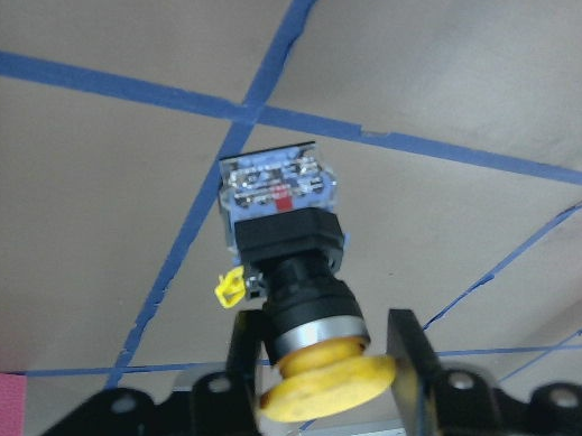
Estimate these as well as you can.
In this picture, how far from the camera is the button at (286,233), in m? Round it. Roughly 0.16 meters.
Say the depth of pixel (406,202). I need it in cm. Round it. 28 centimeters from the camera.
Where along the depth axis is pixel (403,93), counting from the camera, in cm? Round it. Pixel (403,93) sits about 22 centimeters away.
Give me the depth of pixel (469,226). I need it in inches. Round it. 12 inches from the camera.
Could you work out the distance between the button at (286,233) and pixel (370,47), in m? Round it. Estimated: 0.09 meters.
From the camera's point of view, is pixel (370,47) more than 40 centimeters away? No.
